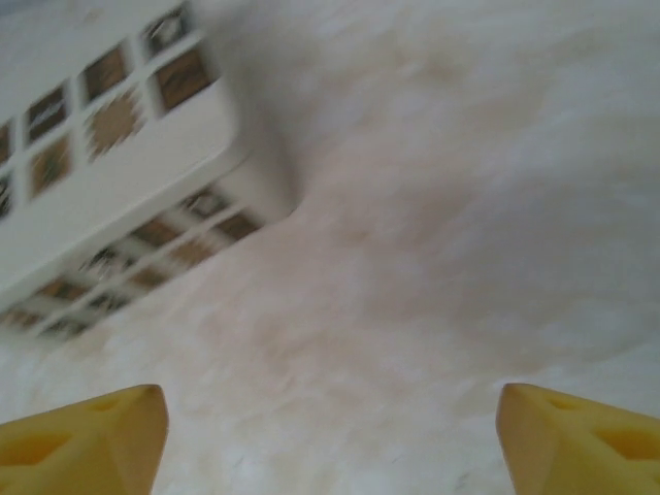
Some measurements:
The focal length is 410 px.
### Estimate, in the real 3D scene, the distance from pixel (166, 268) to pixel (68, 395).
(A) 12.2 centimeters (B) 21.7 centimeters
A

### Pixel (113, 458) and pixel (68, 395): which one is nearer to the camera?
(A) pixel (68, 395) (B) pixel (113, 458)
B

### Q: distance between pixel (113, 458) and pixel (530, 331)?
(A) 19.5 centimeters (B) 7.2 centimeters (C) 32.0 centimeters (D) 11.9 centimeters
A

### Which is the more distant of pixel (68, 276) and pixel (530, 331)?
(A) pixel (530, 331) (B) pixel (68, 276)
B

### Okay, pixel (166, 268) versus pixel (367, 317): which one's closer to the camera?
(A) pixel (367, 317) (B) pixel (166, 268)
A

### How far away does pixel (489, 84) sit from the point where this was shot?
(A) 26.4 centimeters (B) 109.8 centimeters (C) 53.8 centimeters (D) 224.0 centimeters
A

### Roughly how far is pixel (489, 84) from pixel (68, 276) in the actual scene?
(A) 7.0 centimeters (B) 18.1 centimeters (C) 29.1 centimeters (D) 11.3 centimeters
C

